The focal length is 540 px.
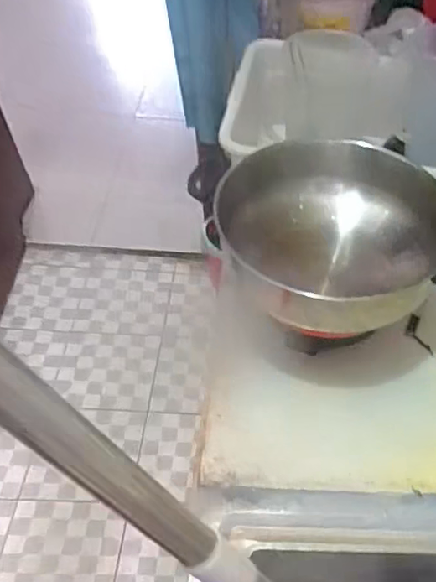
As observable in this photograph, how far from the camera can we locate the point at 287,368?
0.83m

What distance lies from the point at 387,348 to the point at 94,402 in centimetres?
114.6

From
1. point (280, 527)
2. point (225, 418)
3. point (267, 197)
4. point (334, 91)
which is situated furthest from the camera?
point (334, 91)

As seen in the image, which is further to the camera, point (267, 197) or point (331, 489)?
point (267, 197)

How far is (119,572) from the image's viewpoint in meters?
1.34

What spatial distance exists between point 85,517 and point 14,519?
7.26 inches

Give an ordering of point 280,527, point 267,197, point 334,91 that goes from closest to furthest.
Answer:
point 280,527 → point 267,197 → point 334,91

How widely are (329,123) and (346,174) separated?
0.837 feet

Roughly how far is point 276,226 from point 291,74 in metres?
0.35

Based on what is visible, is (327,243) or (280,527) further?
(327,243)

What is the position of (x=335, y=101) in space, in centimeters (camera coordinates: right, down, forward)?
(23.1, -34.3, 108.8)

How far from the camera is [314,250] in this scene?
84.8cm

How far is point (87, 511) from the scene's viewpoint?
1.47 metres

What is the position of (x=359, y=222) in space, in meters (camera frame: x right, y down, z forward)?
(0.237, -0.106, 0.903)

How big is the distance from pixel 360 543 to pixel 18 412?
565mm

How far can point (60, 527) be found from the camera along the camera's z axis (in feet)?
4.73

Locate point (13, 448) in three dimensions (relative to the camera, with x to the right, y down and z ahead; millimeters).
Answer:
(-570, 463, 1614)

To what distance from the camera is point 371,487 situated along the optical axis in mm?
680

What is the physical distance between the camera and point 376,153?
2.901 ft

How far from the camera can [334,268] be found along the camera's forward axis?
0.88 meters

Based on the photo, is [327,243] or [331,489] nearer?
[331,489]

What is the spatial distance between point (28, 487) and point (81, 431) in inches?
56.84

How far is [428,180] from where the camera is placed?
845mm
